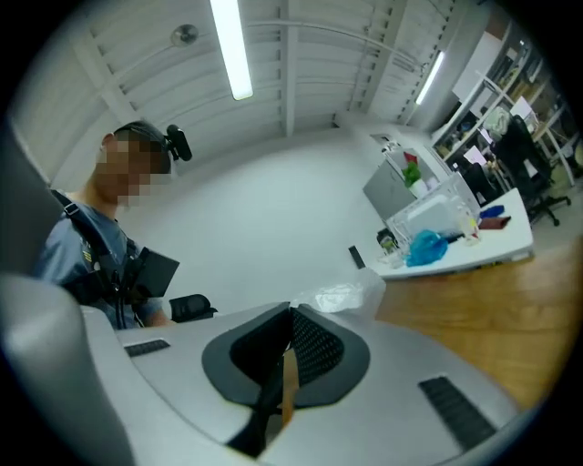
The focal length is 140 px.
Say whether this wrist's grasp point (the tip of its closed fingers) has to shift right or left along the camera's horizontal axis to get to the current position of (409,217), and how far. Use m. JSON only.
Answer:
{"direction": "right", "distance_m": 0.619}

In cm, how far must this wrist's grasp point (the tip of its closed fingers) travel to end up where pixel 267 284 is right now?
108.2

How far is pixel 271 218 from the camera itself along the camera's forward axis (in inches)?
50.31

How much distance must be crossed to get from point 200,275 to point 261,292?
600 mm

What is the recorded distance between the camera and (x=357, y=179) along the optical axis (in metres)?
1.437

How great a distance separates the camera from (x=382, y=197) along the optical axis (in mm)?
1166

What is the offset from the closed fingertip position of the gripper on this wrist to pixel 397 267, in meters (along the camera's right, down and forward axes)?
(0.565, 0.133, 0.488)

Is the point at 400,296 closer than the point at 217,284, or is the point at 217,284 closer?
the point at 400,296

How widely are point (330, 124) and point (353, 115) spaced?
0.398m

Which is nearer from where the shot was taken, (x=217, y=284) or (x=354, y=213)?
(x=217, y=284)

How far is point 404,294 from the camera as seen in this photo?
38.0 centimetres

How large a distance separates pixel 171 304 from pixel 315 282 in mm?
1097

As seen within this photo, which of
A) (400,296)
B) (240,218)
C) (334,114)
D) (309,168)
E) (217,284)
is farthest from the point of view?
(334,114)

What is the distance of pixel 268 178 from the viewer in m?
1.423

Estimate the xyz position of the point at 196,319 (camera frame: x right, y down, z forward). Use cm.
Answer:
(-69.1, 64.6, 79.0)

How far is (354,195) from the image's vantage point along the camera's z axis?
1.372m

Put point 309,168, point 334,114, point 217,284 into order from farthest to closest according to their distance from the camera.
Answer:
point 334,114 → point 309,168 → point 217,284

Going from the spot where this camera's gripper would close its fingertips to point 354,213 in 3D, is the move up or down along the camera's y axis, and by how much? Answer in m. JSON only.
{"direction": "up", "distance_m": 0.236}

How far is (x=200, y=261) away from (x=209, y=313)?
48.3 centimetres

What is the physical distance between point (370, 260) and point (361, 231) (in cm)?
29.2

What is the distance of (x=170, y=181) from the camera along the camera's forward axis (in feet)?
4.732

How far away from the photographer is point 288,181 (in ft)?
4.629

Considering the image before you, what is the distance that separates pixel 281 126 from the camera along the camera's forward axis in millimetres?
1634

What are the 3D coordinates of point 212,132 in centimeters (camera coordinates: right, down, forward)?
(-92.9, -119.0, 130.2)

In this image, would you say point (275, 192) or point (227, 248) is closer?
point (227, 248)

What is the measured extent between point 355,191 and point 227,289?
1608 mm

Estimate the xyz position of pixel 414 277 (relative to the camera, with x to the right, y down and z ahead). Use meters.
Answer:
(0.513, 0.190, 0.437)
